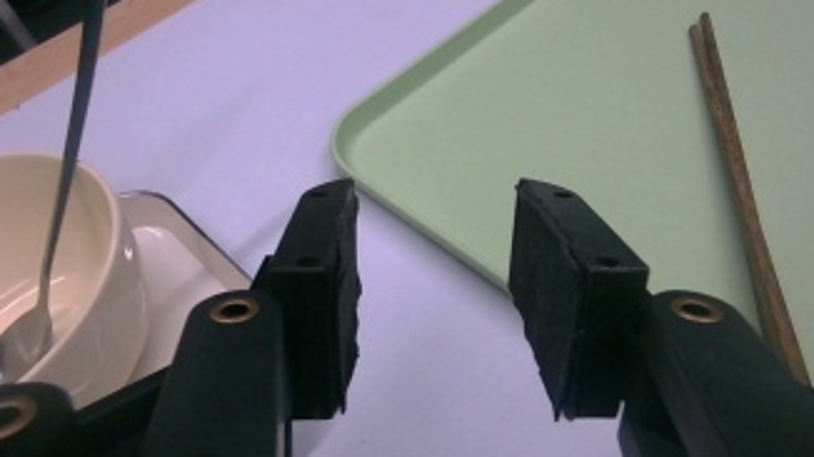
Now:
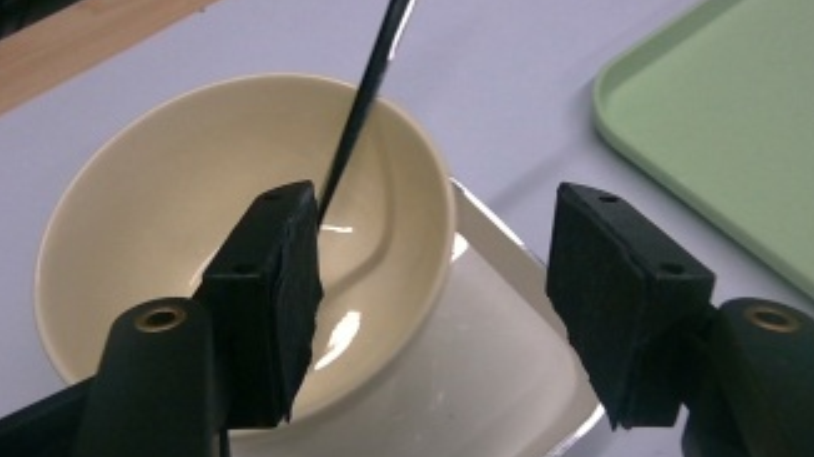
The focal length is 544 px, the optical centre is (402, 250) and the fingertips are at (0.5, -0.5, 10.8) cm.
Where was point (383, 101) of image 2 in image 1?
[82, 166]
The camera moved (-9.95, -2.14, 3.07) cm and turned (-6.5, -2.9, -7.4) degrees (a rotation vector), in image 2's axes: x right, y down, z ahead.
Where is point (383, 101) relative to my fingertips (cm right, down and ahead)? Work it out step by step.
Match in image 1: (82, 166)
Lens distortion: small
With the camera's turn undone = (82, 166) rotated by (6.5, 2.9, 7.4) degrees = (127, 66)
Disparity in x = 127 - 383 = -256 px
Pixels from centre = 127 - 402 = -275 px
Depth = (focal length * move right - pixels from centre * move ahead) / disparity = (544 * (-9.95) - (-275) * 3.07) / (-256) = (-5412.8 - (-844.25)) / (-256) = -4568.55 / (-256) = 17.8 cm
Right of the camera = (x - centre x) * depth / focal length = (383 - 402) * 17.8 / 544 = -0.6 cm
Down from the camera = (y - centre y) * depth / focal length = (101 - 250) * 17.8 / 544 = -4.9 cm
From the fingertips = (right, down, depth) - fingertips = (-0.6, -4.9, 17.8) - (0.5, -0.5, 10.8) = (-1.1, -4.4, 7.0) cm
If I closed now, would that point be between the fingertips? no
